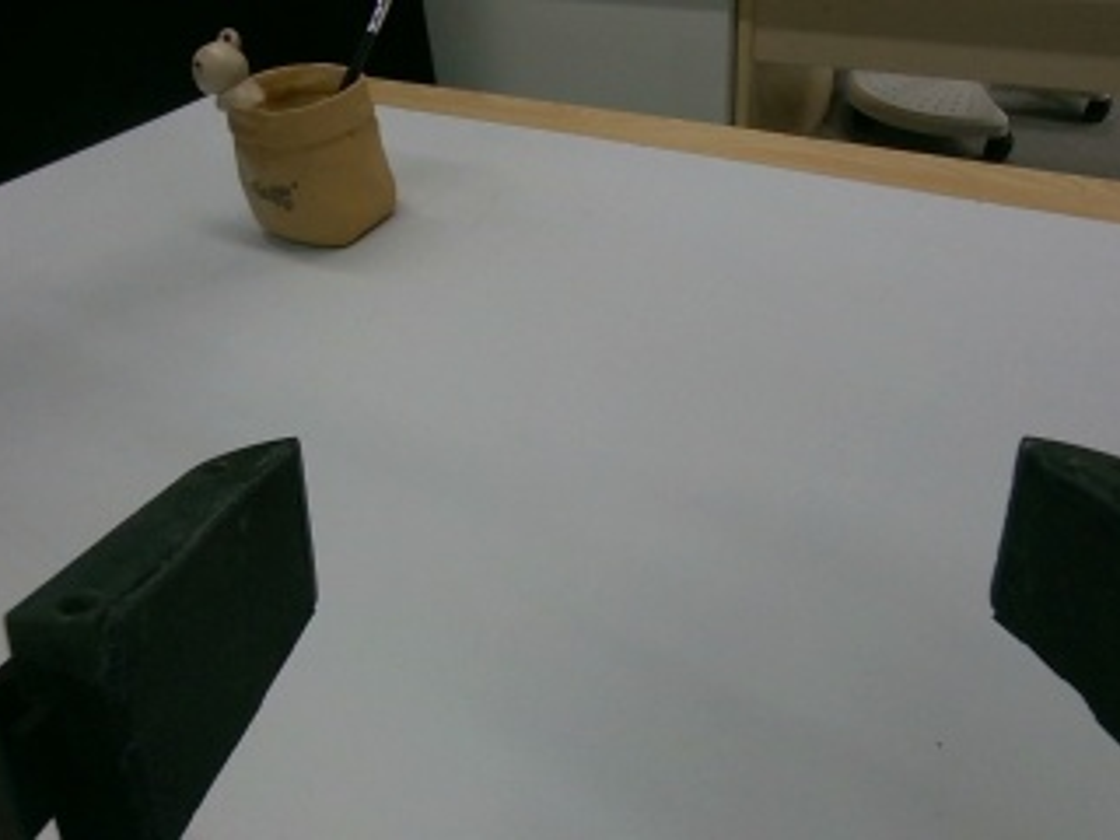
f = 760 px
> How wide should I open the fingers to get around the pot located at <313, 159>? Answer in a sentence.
The estimated width of the pot located at <313, 159> is 78 mm.
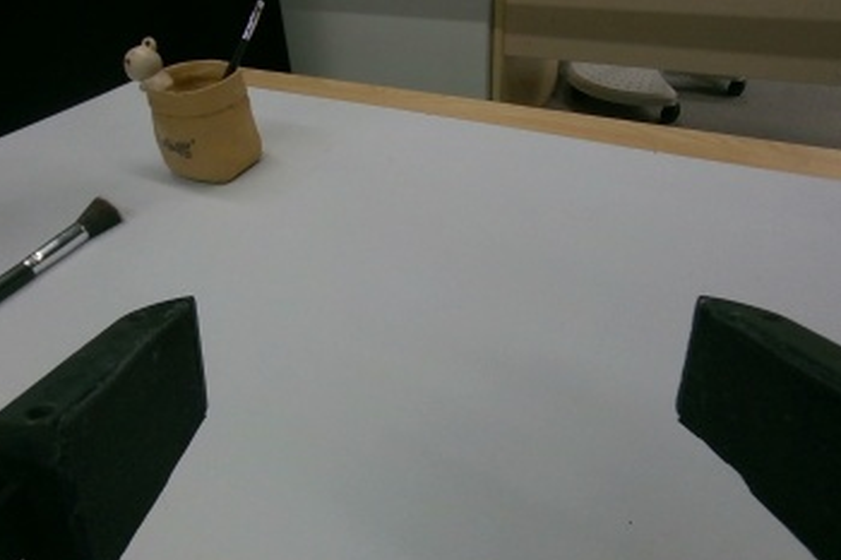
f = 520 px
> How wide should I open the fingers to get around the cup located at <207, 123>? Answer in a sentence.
The estimated width of the cup located at <207, 123> is 76 mm.
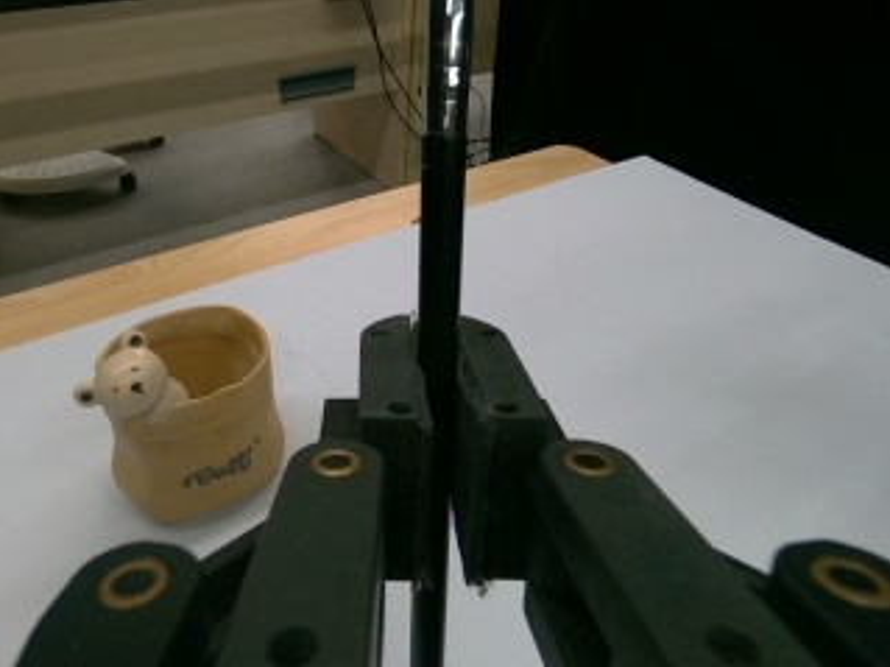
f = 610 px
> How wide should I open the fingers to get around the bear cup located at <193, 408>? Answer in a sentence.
The estimated width of the bear cup located at <193, 408> is 74 mm.
